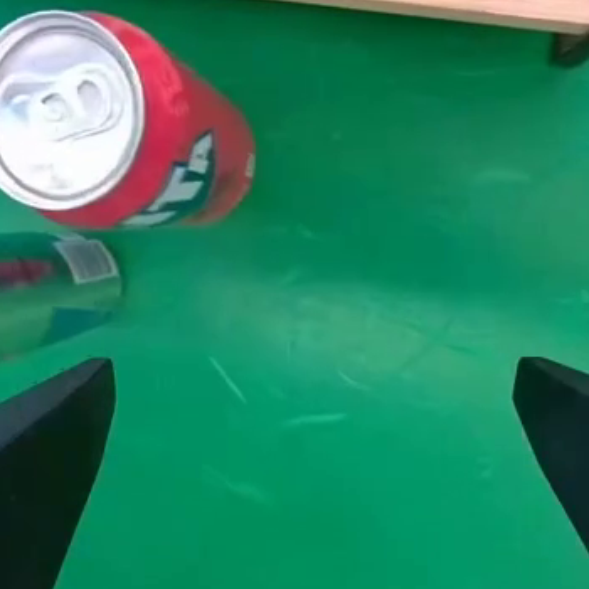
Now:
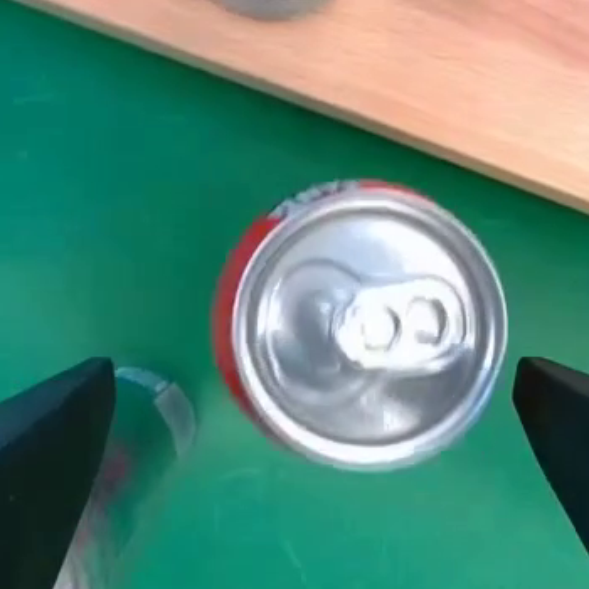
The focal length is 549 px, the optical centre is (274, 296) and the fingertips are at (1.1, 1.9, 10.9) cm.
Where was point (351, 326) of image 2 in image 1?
[36, 112]
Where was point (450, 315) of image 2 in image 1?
[101, 88]
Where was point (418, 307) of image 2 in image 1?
[84, 89]
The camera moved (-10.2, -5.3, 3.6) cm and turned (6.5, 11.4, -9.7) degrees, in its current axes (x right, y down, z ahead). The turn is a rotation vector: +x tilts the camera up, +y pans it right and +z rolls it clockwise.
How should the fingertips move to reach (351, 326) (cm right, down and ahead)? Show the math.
Same point in image 1: (36, 112)
Lens distortion: small
With the camera's turn undone = (36, 112) rotated by (-6.5, -11.4, 9.7) degrees = (-62, 114)
Disparity in x = -62 − 351 = -413 px
Pixels from centre = -62 − 274 = -336 px
Depth = (focal length × move right − pixels from centre × move ahead) ÷ disparity = (549 × (-10.2) − (-336) × 3.6) ÷ (-413) = (-5599.8 − (-1209.6)) ÷ (-413) = -4390.2 ÷ (-413) = 10.6 cm
Right of the camera = (x − centre x) × depth ÷ focal length = (351 − 274) × 10.6 ÷ 549 = 1.5 cm
Down from the camera = (y − centre y) × depth ÷ focal length = (326 − 296) × 10.6 ÷ 549 = 0.6 cm
Offset = (right, down, depth) − fingertips = (1.5, 0.6, 10.6) − (1.1, 1.9, 10.9) = (0.4, -1.3, -0.3) cm
Between the fingers? maybe
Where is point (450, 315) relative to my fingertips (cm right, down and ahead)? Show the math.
Same point in image 1: (101, 88)
Lens distortion: small
With the camera's turn undone = (101, 88) rotated by (-6.5, -11.4, 9.7) degrees = (17, 107)
Disparity in x = 17 − 450 = -433 px
Pixels from centre = 17 − 274 = -257 px
Depth = (focal length × move right − pixels from centre × move ahead) ÷ disparity = (549 × (-10.2) − (-257) × 3.6) ÷ (-433) = (-5599.8 − (-925.2)) ÷ (-433) = -4674.6 ÷ (-433) = 10.8 cm
Right of the camera = (x − centre x) × depth ÷ focal length = (450 − 274) × 10.8 ÷ 549 = 3.5 cm
Down from the camera = (y − centre y) × depth ÷ focal length = (315 − 296) × 10.8 ÷ 549 = 0.4 cm
Offset = (right, down, depth) − fingertips = (3.5, 0.4, 10.8) − (1.1, 1.9, 10.9) = (2.4, -1.5, -0.1) cm
Between the fingers? maybe
